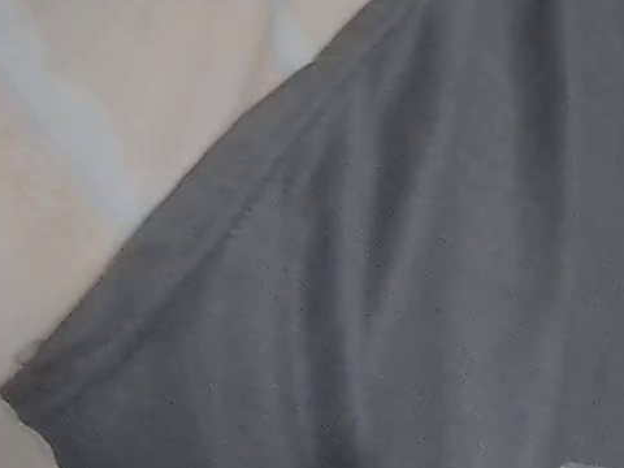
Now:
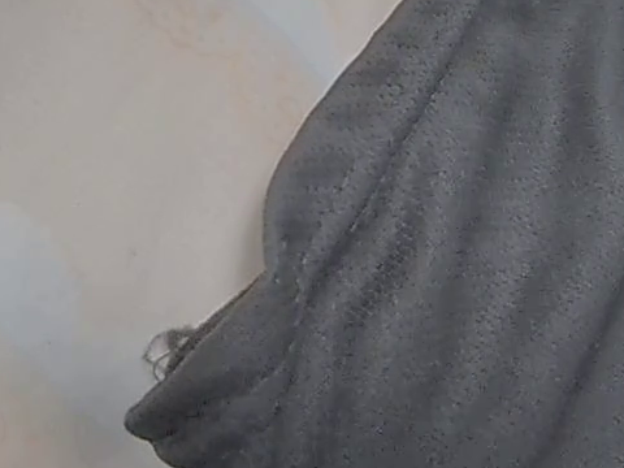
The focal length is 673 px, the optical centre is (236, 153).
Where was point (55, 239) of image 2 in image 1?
out of view
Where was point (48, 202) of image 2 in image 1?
out of view
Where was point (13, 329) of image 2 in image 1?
out of view
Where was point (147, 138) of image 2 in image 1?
out of view
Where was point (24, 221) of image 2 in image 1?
out of view
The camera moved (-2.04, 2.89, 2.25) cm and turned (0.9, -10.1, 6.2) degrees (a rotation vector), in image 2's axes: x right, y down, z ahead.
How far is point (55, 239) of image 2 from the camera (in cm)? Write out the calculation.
Same point in image 1: out of view, so can't triangulate
Depth by eye ≈ 10.3 cm
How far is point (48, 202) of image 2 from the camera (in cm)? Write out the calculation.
Same point in image 1: out of view, so can't triangulate
Depth by eye ≈ 10.5 cm
